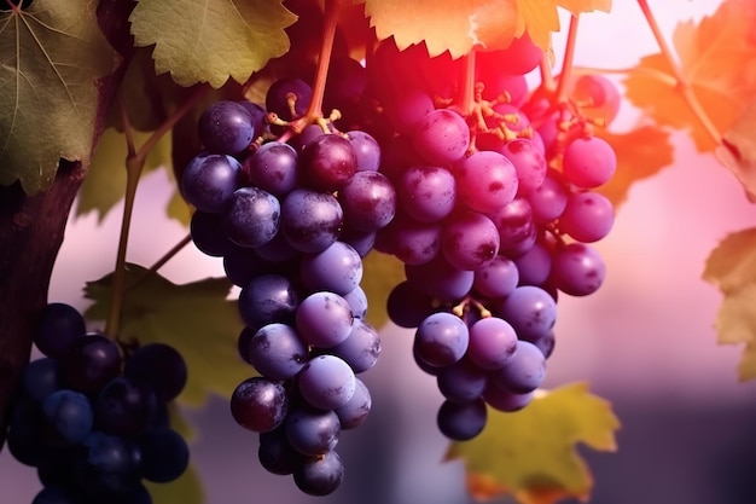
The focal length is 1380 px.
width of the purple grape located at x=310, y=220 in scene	1.9 centimeters
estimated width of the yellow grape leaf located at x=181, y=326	6.8 centimeters
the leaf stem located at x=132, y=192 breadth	0.3 centimeters
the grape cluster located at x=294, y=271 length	12.6 centimeters
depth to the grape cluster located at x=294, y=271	43.8 centimeters
